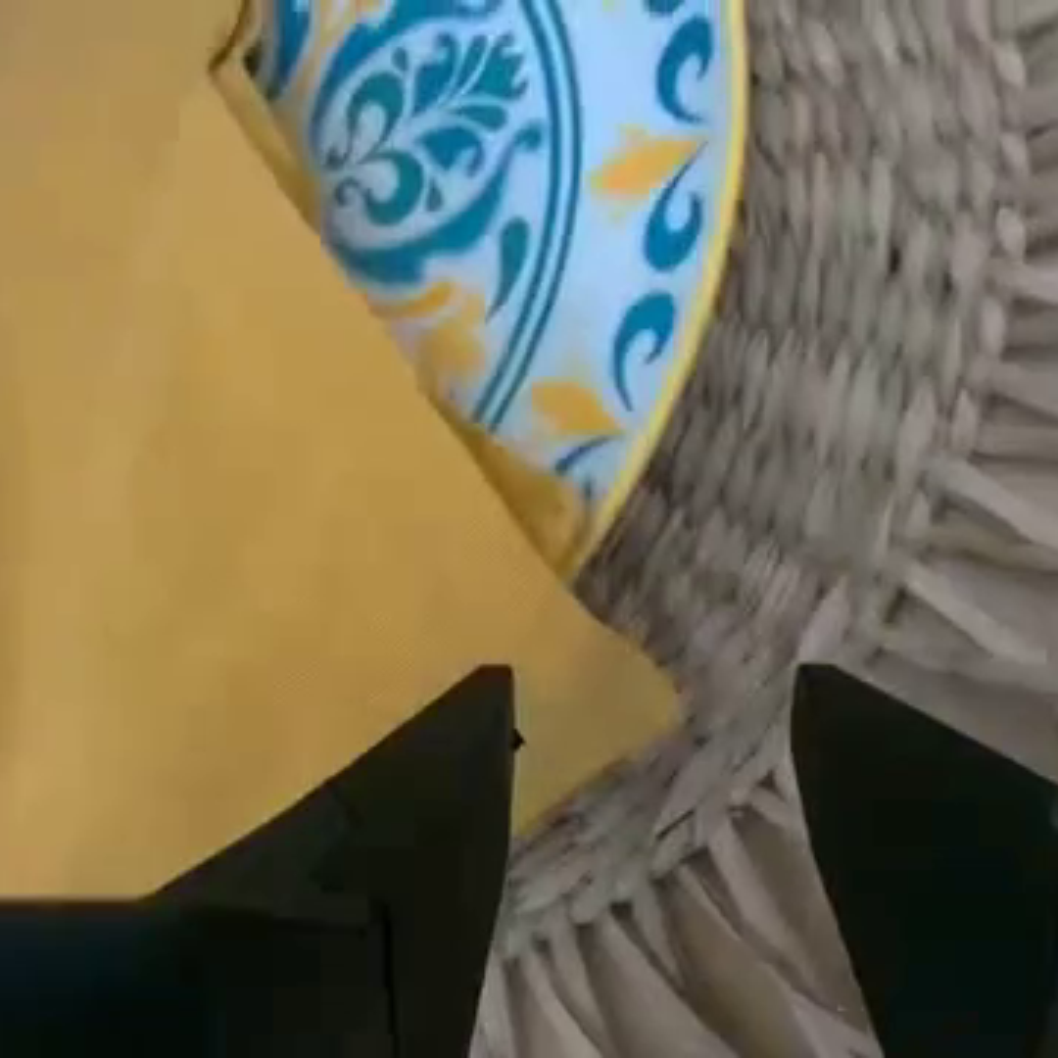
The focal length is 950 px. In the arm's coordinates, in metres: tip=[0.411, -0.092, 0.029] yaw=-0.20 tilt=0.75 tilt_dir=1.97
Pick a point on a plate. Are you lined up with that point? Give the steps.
Plate: at (512, 127)
Going straight down, the gripper lands at: (722, 705)
Offset right in the picture ≈ -0.027 m
Offset up in the picture ≈ 0.092 m
Picture right, in the arm's axes = (cos(yaw), sin(yaw)) = (cos(-0.20), sin(-0.20)) = (0.980, -0.199)
Picture up, in the arm's axes = (-sin(yaw), cos(yaw)) = (0.199, 0.980)
Move = offset right × picture right + offset up × picture up = -0.027 × (0.980, -0.199) + 0.092 × (0.199, 0.980) = (-0.008, 0.096) m
New position = tip + move = (0.411, -0.092) + (-0.008, 0.096) = (0.403, 0.004) m
Distance to move = √((-0.008)² + 0.096²) = 0.096 m
Lined up (within 0.02 m)? 0.096 ≥ 0.02, so no
